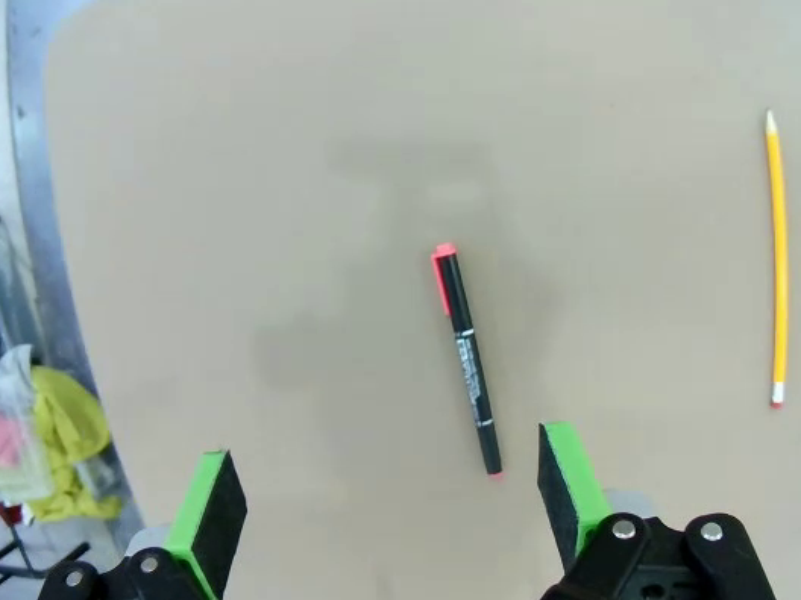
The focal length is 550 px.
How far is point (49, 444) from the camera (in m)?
1.252
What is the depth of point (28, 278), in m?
1.415
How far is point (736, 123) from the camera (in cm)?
27.0
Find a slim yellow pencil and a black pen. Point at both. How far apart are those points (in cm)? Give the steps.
Slim yellow pencil: pixel (779, 262), depth ≈ 27.1 cm
Black pen: pixel (466, 361), depth ≈ 29.6 cm
Difference across the image ≈ 20.1 cm
Depth difference = 29.6 − 27.1 = 2.5 cm
Distance = √(difference across the image² + depth difference²) = √(20.1² + 2.5²) = 20.3 cm
